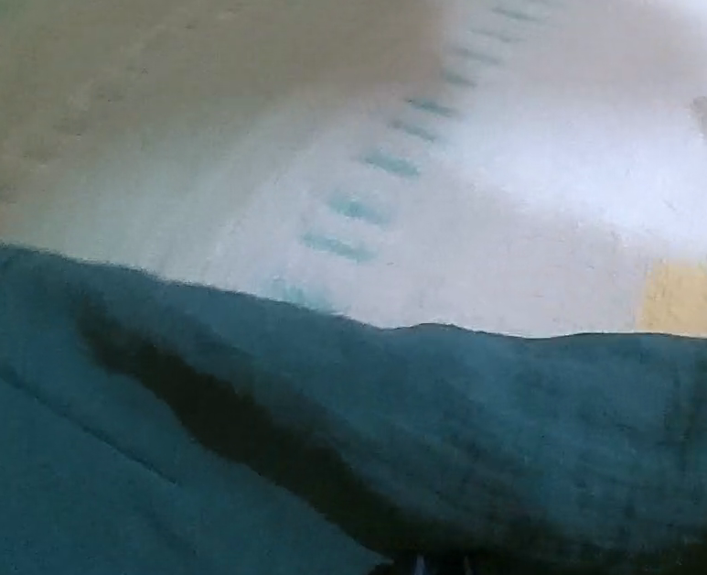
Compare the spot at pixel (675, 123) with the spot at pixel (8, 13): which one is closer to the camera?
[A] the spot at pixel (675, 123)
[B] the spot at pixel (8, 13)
A
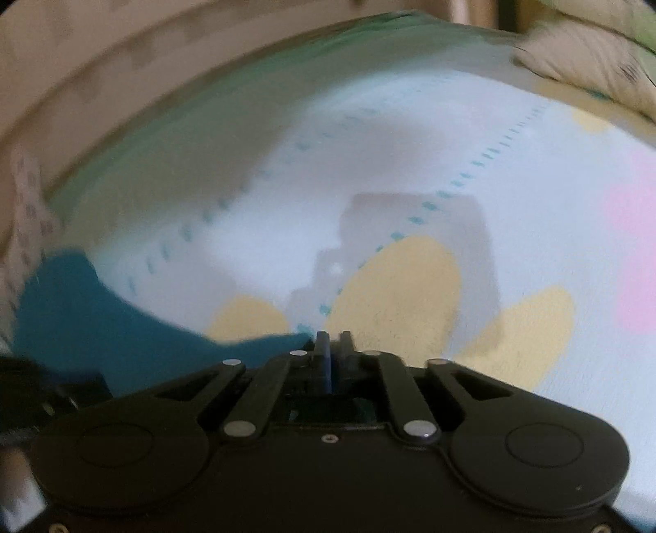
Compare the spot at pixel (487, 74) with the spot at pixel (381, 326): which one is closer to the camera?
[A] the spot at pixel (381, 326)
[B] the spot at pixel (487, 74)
A
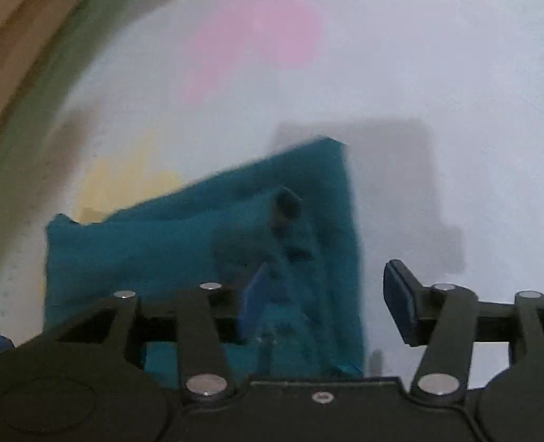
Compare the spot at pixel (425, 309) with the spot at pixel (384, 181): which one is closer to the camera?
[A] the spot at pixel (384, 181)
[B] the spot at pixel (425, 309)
B
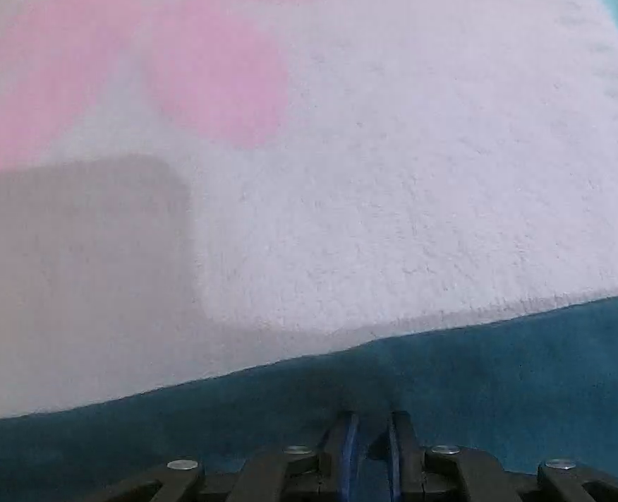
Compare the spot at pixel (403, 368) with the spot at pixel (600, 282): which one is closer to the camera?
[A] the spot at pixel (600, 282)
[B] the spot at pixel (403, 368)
B
